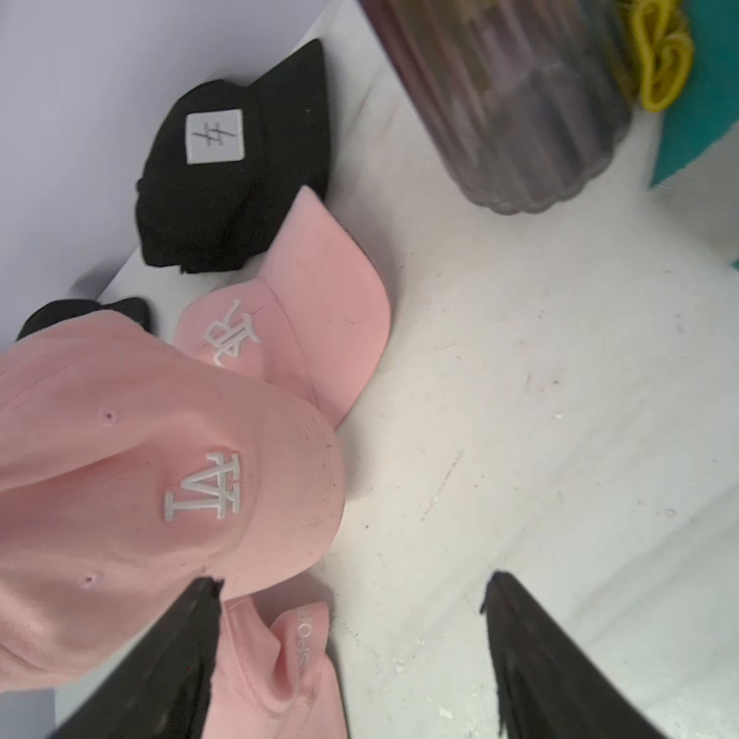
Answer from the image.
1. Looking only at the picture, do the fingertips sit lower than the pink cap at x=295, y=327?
yes
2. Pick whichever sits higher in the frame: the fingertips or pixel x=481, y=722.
the fingertips
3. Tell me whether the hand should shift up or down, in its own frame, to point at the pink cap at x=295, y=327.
down
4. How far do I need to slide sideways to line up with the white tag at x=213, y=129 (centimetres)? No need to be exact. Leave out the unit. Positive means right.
-13
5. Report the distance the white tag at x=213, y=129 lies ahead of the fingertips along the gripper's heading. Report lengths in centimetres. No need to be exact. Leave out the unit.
37
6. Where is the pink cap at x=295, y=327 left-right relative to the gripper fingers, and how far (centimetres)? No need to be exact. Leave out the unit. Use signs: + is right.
-4
